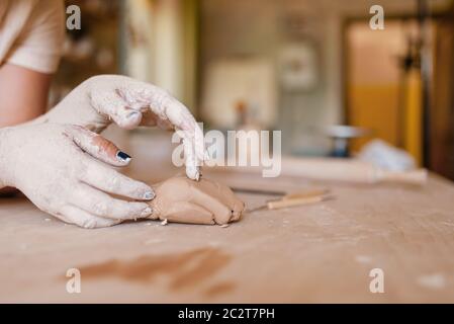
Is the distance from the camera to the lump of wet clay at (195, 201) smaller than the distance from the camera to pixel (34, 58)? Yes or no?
Yes
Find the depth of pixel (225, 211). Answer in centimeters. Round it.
79 cm
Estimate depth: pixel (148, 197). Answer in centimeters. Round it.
80 cm
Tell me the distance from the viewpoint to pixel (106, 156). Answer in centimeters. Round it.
79 cm
